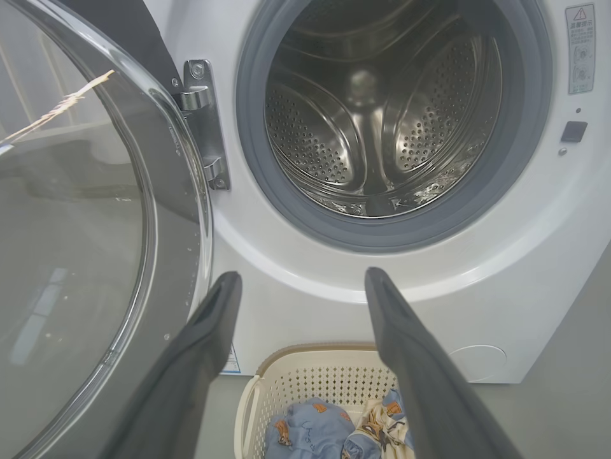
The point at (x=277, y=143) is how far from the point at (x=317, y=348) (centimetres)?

31.5 centimetres

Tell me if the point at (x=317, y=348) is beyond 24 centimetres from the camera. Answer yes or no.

Yes

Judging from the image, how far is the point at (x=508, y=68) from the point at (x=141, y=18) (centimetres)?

33.4 centimetres

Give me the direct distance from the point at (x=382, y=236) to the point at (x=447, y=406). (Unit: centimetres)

36.2 centimetres

